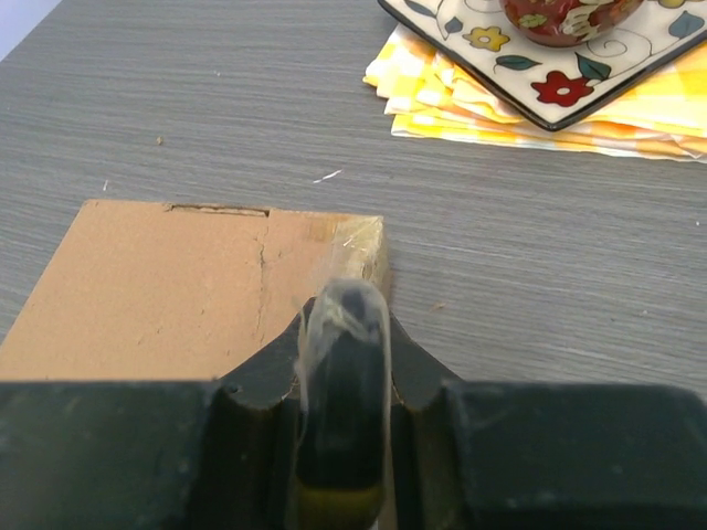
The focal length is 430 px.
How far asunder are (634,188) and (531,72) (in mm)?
111

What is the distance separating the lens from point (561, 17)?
27.7cm

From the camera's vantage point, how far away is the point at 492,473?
30 millimetres

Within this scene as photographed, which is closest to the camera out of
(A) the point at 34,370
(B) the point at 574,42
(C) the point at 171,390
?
(C) the point at 171,390

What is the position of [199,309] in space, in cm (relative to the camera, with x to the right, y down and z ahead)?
(-7.3, 2.1, 20.4)

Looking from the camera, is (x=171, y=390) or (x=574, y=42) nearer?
(x=171, y=390)

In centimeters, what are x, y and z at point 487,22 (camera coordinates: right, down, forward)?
(10.7, -19.5, 34.6)

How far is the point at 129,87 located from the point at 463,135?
321 millimetres

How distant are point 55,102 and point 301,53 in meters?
0.248

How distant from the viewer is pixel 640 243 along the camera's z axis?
253 mm

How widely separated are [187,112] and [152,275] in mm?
220

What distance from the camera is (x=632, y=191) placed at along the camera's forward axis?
0.271 m

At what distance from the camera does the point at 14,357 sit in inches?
8.20

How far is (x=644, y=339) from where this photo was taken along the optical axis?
226 millimetres

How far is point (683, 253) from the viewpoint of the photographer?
24.5 cm

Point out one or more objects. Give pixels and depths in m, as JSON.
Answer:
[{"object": "folded yellow-checked cloth", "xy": [619, 127], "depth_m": 0.277}]

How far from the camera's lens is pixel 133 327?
206 mm

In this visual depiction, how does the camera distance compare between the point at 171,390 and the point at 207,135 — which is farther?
the point at 207,135
